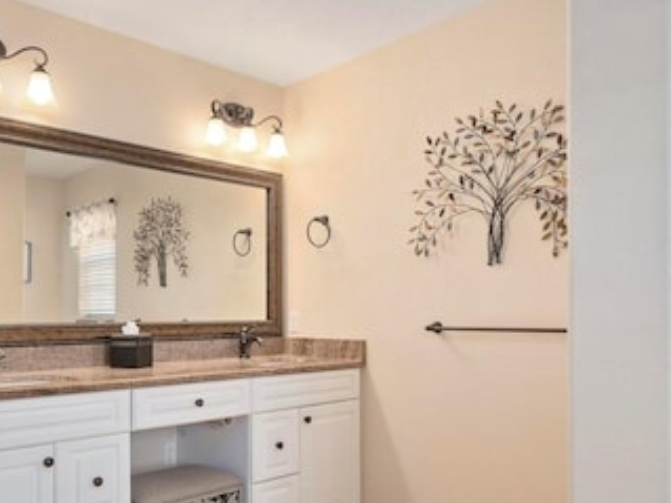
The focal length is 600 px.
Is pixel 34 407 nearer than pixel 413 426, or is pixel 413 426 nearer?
pixel 34 407

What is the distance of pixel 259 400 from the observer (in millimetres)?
2621

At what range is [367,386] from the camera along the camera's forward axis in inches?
126

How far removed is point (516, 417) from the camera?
2719 mm

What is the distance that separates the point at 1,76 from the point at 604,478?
2551 millimetres

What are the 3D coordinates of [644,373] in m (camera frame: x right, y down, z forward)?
(0.56, 0.24, 1.24)

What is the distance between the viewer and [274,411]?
2685mm

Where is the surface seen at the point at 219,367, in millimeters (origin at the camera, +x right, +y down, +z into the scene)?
(-539, 538, 2673)

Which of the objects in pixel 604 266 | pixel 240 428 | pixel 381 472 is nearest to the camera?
pixel 604 266

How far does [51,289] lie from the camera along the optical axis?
2.51 meters

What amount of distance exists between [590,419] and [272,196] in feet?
8.31

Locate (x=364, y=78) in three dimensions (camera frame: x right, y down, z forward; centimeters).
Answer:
(12, -88, 333)

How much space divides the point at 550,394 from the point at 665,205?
156 cm

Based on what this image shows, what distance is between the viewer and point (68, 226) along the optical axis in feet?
8.59

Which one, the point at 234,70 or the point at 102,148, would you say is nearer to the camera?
the point at 102,148

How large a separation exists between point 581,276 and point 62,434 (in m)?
1.63

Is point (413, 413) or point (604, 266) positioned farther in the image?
point (413, 413)

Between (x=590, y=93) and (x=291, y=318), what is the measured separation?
2393 millimetres

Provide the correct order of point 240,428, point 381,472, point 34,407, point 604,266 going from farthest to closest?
point 381,472 → point 240,428 → point 34,407 → point 604,266

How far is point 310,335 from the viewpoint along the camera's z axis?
343cm

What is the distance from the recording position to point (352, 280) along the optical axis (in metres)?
3.27

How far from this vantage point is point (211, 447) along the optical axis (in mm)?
2708

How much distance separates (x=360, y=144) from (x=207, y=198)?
0.86 m
